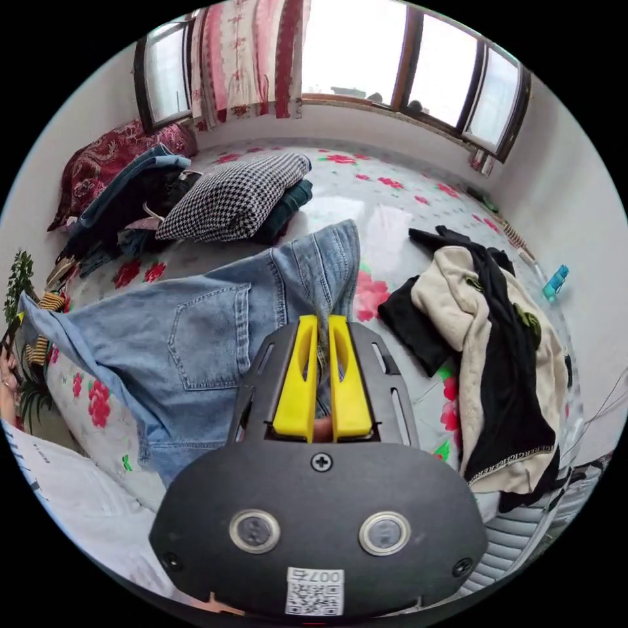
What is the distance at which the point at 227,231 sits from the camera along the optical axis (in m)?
0.358

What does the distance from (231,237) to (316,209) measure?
0.340 meters

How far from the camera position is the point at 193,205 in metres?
0.307

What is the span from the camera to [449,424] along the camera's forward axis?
296 mm

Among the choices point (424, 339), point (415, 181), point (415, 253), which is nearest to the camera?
point (424, 339)

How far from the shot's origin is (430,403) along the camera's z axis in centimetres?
31.8

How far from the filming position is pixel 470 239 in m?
0.588

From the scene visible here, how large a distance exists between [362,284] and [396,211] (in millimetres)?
444

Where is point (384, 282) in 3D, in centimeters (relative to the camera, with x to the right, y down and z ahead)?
(17.5, -9.6, 44.4)

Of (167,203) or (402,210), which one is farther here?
(402,210)

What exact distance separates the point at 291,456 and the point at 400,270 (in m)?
0.521

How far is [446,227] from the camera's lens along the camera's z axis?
625 millimetres

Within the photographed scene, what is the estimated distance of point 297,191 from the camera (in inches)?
16.97

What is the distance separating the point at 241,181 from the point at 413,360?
20.25 inches

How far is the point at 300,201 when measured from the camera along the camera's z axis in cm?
44.3

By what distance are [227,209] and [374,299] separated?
374 millimetres

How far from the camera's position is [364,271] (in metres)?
0.454

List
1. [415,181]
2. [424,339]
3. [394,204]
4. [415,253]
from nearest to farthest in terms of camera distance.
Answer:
[424,339], [415,253], [394,204], [415,181]

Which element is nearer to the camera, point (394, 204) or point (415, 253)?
point (415, 253)

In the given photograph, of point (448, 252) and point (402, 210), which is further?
point (402, 210)

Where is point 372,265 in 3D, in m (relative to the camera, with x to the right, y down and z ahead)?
(0.150, -0.146, 0.466)

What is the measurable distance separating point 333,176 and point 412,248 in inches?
21.60

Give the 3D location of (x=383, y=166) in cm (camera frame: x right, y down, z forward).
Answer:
(42.3, -97.4, 87.8)
